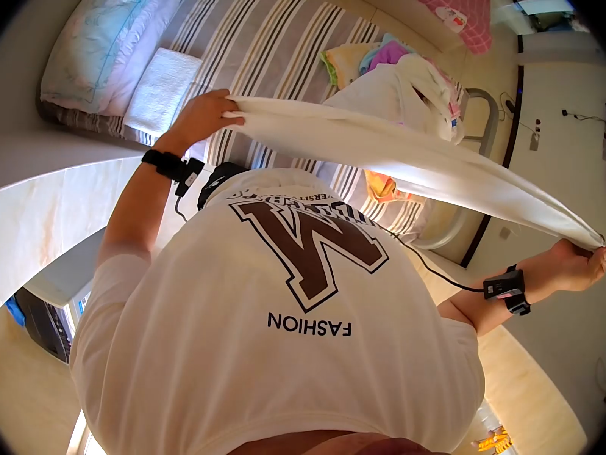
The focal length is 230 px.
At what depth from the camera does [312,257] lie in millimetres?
199

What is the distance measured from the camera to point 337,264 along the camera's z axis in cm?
20.4

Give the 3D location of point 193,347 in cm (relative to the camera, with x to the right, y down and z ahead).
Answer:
(-7.5, 8.1, 13.0)

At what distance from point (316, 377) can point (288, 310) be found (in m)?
0.06

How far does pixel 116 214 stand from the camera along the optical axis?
0.813 feet

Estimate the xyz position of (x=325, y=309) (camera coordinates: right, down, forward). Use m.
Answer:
(0.018, 0.064, 0.175)

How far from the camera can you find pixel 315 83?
71.3 centimetres

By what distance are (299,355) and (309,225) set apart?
4.86 inches

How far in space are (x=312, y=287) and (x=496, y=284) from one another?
0.26m

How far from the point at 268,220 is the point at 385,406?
0.19 meters

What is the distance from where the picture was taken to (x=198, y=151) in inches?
29.54

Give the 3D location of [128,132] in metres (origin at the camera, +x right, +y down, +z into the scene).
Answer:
(-0.658, -0.369, 0.645)

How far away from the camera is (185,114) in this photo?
1.000 ft

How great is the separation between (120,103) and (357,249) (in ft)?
2.98

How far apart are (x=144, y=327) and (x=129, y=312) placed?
0.02 metres

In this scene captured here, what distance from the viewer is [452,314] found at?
0.30 meters

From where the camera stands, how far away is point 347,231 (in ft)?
0.78

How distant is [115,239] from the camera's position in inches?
9.66
